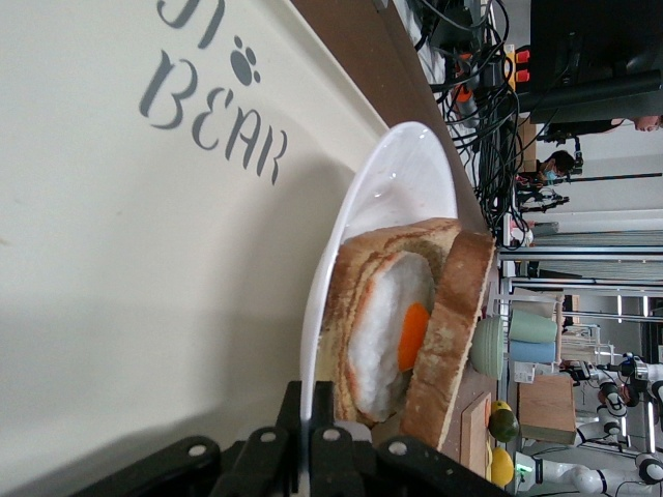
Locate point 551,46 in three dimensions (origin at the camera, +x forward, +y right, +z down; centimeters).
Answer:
(81.6, 44.5, -42.6)

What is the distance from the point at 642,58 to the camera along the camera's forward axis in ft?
2.516

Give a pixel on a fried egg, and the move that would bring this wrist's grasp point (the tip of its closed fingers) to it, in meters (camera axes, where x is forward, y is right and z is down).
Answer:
(399, 335), offset (0.022, 0.040, -0.024)

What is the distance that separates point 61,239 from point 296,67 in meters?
0.152

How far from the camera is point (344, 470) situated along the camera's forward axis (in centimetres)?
9.6

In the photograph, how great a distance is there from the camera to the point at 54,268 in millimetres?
106

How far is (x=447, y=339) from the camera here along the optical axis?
164 mm

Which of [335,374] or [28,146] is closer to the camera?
[28,146]

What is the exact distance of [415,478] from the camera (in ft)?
0.318

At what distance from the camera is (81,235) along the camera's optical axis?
0.113 metres

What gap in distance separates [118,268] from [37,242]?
2.4 cm

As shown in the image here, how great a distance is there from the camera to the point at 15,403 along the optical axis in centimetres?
9.8

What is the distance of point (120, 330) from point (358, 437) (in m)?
0.081

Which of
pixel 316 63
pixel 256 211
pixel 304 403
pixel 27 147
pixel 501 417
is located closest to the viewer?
pixel 27 147

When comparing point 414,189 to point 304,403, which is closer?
point 304,403

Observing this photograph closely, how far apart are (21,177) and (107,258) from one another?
0.100ft

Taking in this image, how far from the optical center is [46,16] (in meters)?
0.105

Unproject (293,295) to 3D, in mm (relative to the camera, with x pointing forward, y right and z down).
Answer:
(210, -22, 22)
